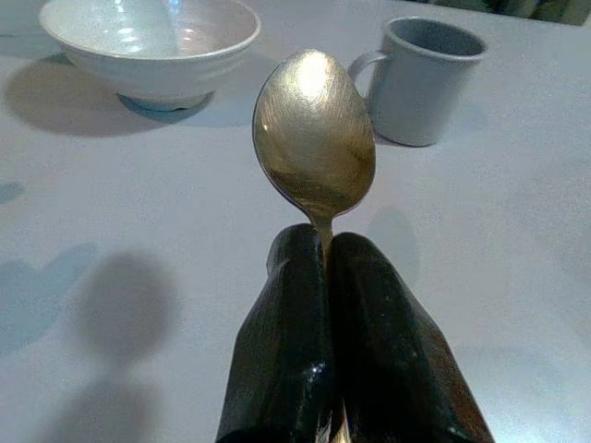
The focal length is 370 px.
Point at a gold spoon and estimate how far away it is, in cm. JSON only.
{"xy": [315, 134], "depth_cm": 11.6}
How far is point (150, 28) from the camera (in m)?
0.333
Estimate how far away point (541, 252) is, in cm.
24.4
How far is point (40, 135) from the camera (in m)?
0.270
